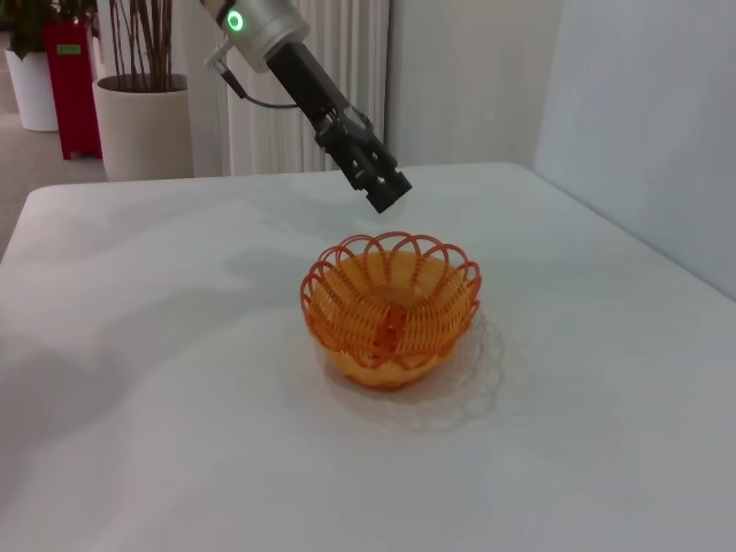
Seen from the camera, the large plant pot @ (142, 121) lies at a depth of 1931 mm.
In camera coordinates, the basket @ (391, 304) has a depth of 511 mm.
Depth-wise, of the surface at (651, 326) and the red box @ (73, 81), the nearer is the surface at (651, 326).
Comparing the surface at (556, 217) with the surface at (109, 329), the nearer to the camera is the surface at (109, 329).
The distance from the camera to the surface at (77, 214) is 706 mm.
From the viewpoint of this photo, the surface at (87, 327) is 519 mm away.
